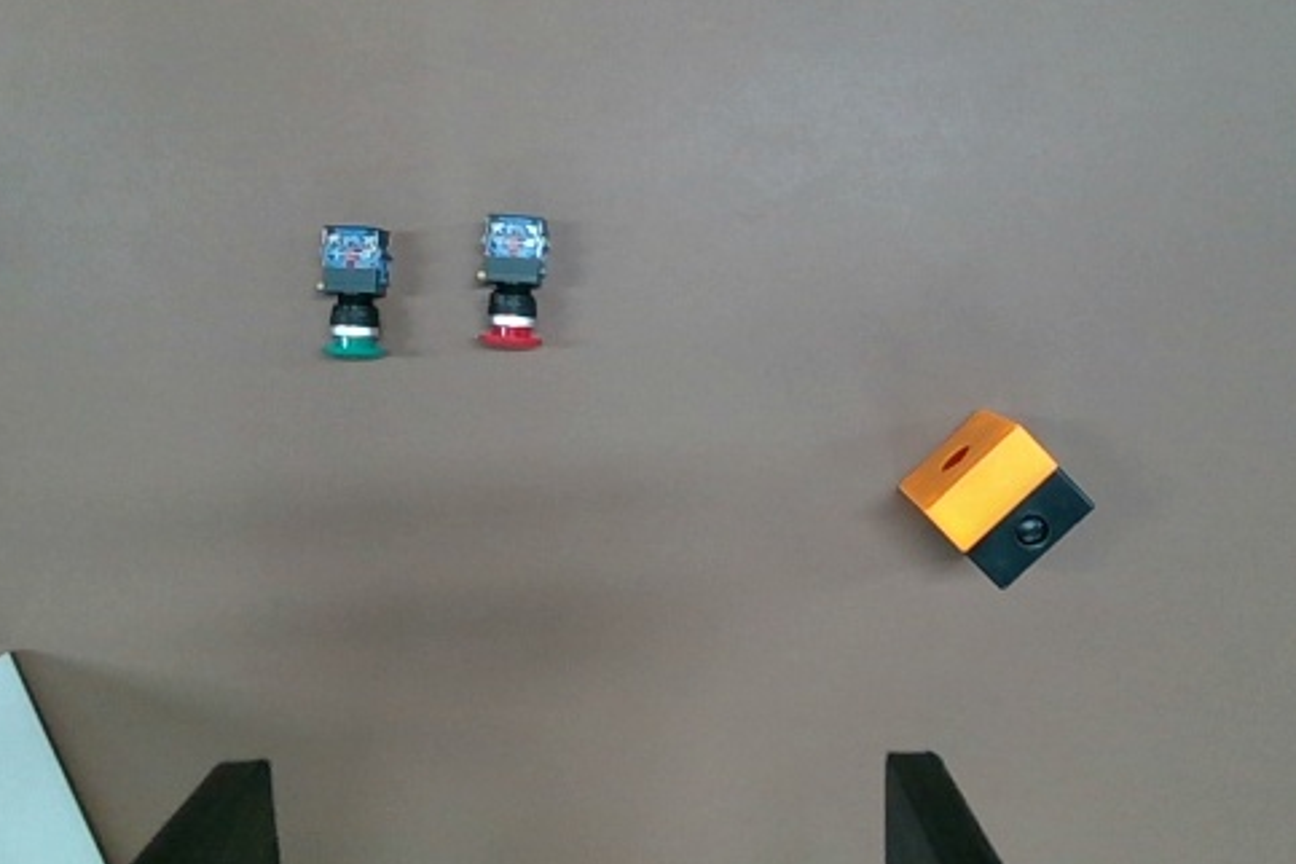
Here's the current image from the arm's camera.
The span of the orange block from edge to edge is 2.8in.
